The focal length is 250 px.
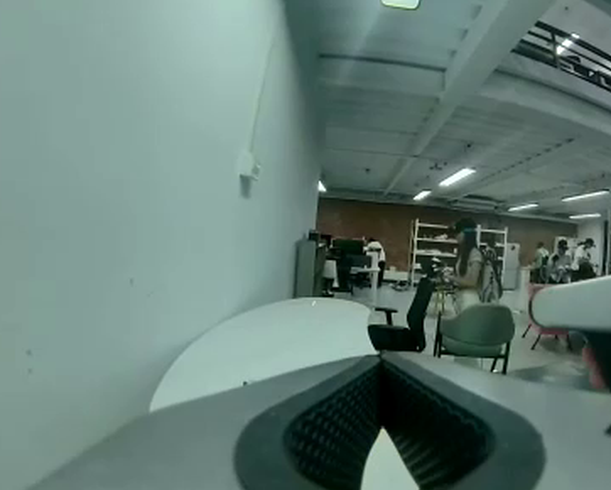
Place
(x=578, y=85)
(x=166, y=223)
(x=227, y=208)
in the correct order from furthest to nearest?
(x=578, y=85)
(x=227, y=208)
(x=166, y=223)

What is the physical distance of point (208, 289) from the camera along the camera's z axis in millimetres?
852

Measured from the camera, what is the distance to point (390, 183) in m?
4.324

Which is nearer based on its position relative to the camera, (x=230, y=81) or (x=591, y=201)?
(x=230, y=81)

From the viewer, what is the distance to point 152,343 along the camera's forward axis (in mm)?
592

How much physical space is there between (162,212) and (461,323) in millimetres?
1510

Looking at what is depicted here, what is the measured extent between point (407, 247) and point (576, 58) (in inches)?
160.24

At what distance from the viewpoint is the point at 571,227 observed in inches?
140.83

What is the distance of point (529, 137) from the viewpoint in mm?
2388

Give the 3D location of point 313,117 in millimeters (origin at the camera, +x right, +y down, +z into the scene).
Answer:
(28, -1108, 2109)

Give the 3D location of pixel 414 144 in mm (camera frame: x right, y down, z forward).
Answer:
(1525, -1478, 3300)

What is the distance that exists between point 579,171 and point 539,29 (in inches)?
115.19

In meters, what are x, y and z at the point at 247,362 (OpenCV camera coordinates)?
(-0.162, 0.307, 0.666)

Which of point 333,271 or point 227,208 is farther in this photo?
point 333,271

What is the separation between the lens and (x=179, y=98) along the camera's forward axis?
580 mm

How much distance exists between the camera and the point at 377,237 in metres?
4.661

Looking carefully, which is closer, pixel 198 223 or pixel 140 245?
pixel 140 245

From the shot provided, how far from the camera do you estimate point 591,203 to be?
3.018 m

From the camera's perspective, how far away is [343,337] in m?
0.863

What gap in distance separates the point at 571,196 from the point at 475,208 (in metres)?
2.009

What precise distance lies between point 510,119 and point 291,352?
327.3cm

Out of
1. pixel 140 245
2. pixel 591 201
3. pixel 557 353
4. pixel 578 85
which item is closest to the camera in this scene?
pixel 140 245

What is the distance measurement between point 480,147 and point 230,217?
12.375ft
